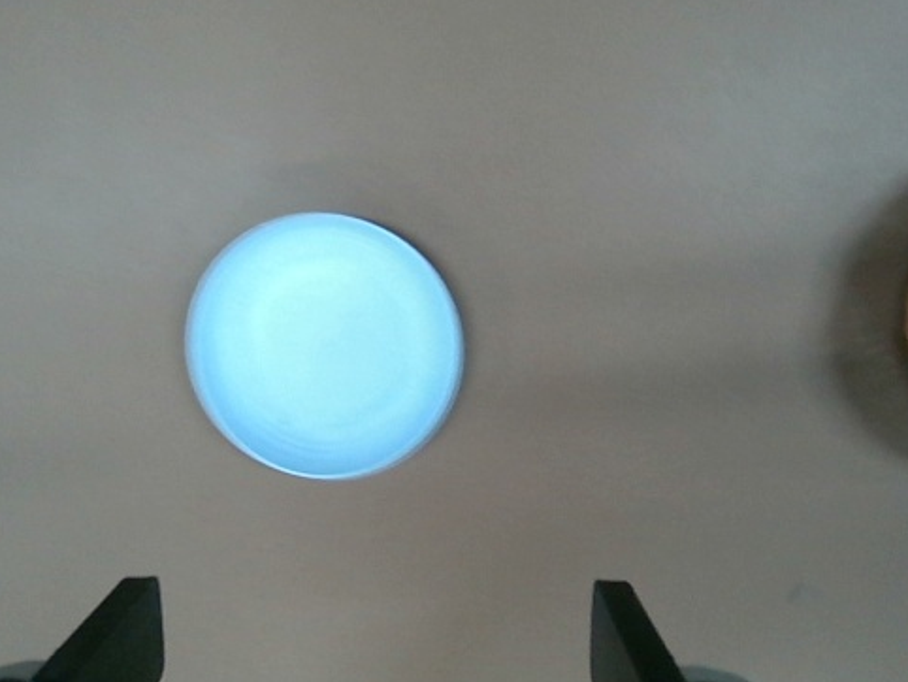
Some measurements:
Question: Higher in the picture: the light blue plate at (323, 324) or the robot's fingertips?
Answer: the light blue plate at (323, 324)

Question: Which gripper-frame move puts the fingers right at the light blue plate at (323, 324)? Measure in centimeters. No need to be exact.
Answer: 7 to the left, 4 up, 39 forward

